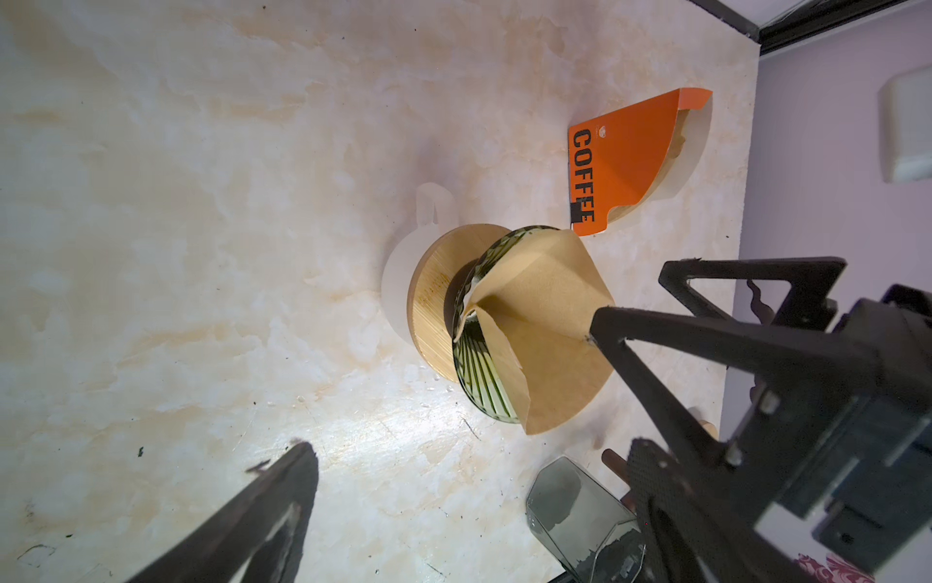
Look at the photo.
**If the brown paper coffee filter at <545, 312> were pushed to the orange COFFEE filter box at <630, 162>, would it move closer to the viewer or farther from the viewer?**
Farther.

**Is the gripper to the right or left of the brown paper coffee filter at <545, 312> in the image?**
Left.

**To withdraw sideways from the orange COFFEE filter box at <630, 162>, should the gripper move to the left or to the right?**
Left.

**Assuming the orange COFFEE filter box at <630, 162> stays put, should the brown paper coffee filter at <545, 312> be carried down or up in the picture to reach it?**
Up.

